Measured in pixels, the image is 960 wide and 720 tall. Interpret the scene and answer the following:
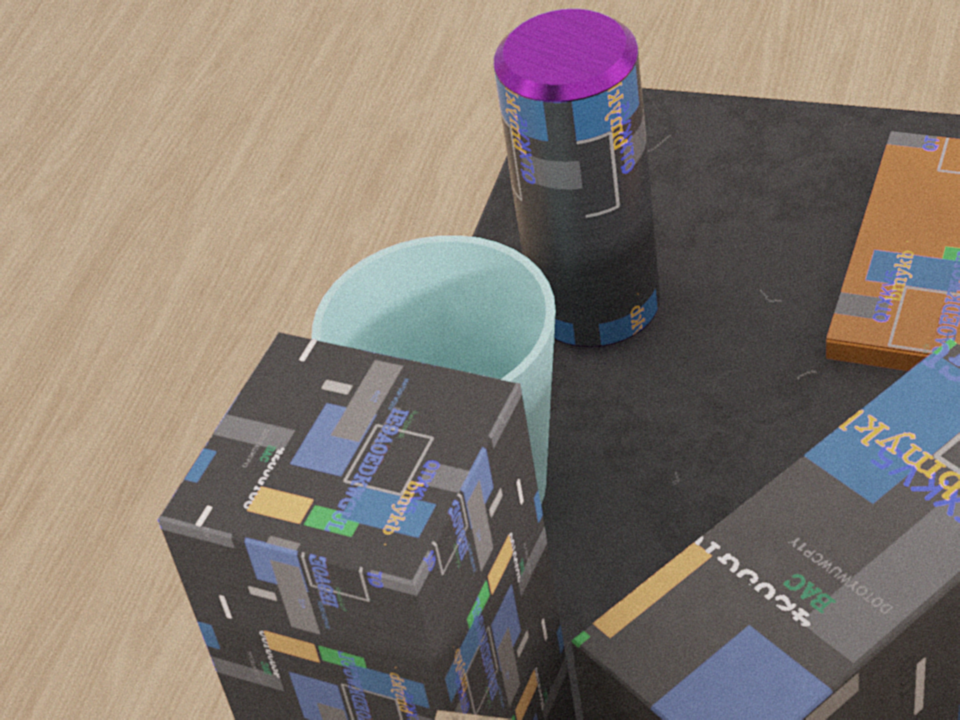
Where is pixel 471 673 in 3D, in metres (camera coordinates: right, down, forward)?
(-0.002, 0.084, 0.529)

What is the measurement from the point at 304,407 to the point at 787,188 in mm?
379

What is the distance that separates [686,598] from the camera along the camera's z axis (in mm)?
575

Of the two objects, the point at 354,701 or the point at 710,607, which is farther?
the point at 710,607

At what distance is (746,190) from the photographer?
2.782 feet

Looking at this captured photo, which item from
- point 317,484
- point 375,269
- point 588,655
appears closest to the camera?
point 317,484

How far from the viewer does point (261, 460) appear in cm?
51.2

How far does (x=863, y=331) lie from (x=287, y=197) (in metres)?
1.51

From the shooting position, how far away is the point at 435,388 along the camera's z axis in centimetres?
52.2

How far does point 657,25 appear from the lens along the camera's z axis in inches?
92.79

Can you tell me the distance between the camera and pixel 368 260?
710 mm

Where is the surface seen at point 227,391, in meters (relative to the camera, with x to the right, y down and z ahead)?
(-0.259, 0.032, 2.021)

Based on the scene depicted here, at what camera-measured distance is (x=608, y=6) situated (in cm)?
239.6

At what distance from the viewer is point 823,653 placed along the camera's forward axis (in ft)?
1.82

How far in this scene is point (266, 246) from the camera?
2170mm

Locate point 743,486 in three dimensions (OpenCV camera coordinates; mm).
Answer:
(98, 47, 734)

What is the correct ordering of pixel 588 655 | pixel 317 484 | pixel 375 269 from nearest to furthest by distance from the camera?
pixel 317 484
pixel 588 655
pixel 375 269

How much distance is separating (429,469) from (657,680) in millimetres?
104

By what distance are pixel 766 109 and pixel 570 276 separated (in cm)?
17.3

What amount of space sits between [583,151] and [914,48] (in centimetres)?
164.0

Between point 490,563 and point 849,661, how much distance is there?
10.9cm

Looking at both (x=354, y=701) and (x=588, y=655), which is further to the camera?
(x=588, y=655)

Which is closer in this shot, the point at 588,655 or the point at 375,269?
the point at 588,655
